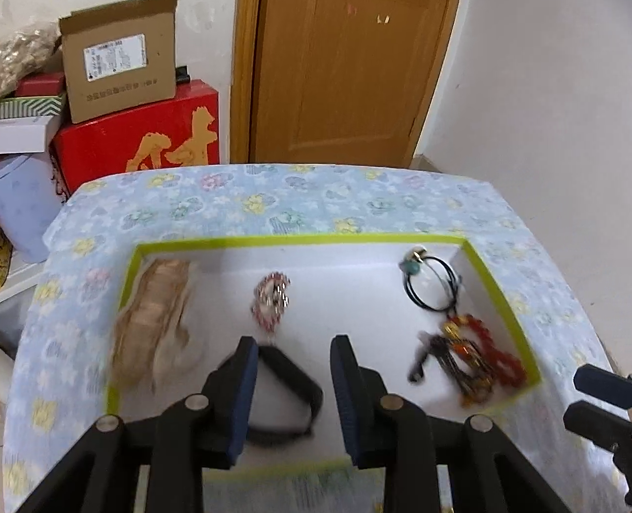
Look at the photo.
i need the depth for the spot at pixel x=499, y=132
101.9 cm

How far does the camera sit from the wooden door @ x=346, y=51?
81.5 cm

Give the 3D distance separating the spot at pixel x=456, y=156 and the wooden door @ x=346, y=51.
74.0 cm

Which object lies further away from the lens, the jewelled hair clip @ x=269, y=298 or the red carton @ x=139, y=140?
The red carton

Can you tell how far the teal bead @ x=411, y=266 is from the camera?
25.0 cm

So is the spot at pixel x=377, y=120 further from the camera than 300 cm, would you say? (yes/no)
No

